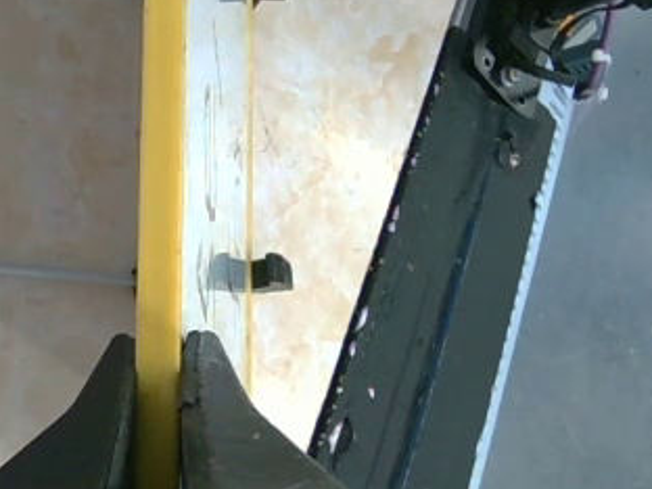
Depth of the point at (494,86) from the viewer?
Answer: Around 596 millimetres.
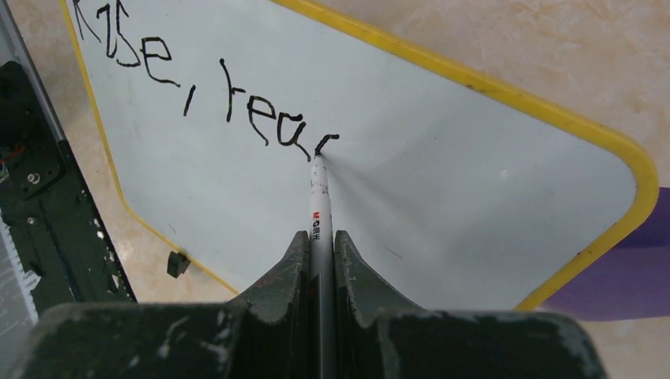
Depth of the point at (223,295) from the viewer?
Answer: Around 369 millimetres.
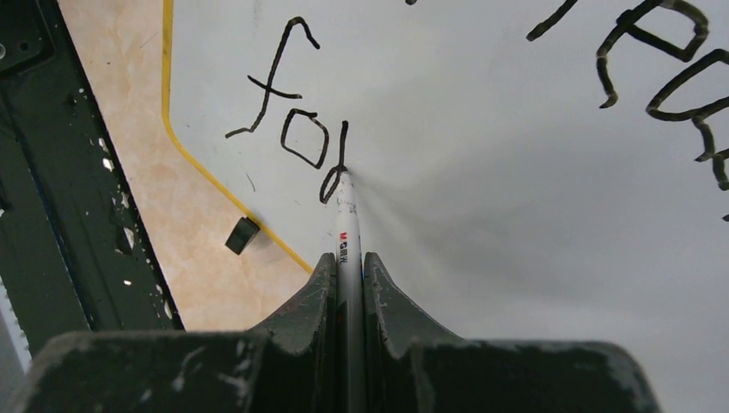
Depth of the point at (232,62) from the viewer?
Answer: Around 187 millimetres.
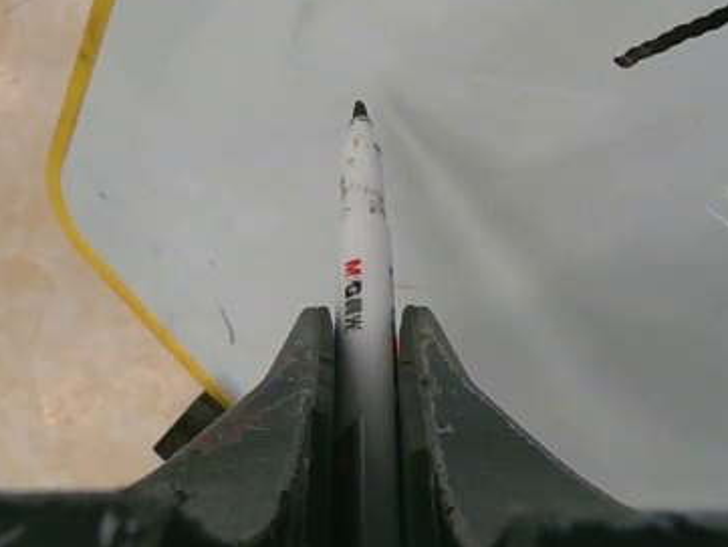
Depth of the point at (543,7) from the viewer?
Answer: Around 158 millimetres.
